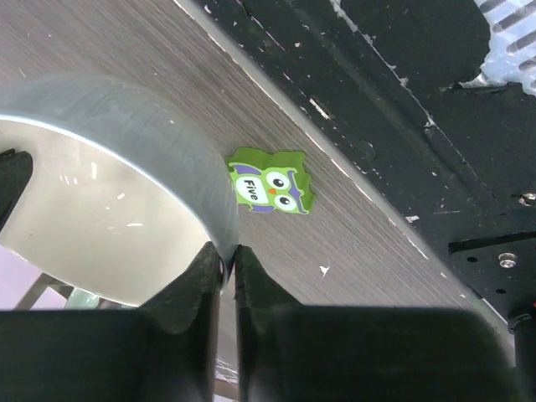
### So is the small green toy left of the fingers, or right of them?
Relative to the gripper, the small green toy is on the right.

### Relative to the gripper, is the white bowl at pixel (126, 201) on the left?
yes

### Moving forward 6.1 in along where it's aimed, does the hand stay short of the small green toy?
no

